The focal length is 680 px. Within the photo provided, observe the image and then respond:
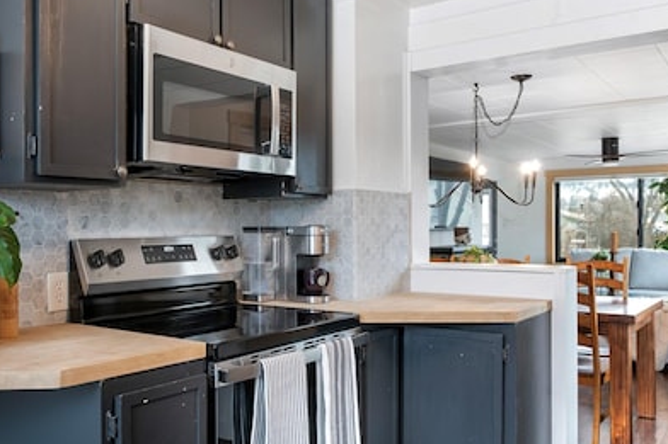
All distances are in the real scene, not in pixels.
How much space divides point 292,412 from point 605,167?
26.6ft

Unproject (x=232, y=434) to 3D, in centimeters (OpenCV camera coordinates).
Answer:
(-27, 58, 181)

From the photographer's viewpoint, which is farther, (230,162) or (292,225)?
(292,225)

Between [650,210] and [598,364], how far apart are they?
5.90m

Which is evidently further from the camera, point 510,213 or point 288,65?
point 510,213

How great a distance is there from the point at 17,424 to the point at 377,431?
1.30 meters

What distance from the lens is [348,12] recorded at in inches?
110

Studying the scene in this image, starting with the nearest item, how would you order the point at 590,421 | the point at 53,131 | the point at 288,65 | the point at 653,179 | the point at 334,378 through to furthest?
the point at 53,131 → the point at 334,378 → the point at 288,65 → the point at 590,421 → the point at 653,179

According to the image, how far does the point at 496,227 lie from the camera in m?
9.29

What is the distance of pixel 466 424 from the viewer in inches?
98.5

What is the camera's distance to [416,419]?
8.47ft

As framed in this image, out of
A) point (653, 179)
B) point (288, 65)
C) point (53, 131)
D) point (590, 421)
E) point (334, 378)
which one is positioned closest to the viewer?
point (53, 131)

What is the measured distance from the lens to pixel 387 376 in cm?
253

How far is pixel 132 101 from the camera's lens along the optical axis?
1.90m

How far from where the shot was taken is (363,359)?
2.35 m

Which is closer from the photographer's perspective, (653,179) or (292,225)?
(292,225)

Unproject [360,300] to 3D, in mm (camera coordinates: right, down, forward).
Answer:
(101, 313, 2730)

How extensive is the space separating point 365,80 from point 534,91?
7.86 feet

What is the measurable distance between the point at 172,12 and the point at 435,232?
5577 millimetres

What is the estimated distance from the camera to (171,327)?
203 centimetres

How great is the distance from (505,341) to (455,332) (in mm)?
178

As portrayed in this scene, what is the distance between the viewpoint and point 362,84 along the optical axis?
2838 mm

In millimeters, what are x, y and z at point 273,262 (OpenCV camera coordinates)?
(-243, 162, 2684)
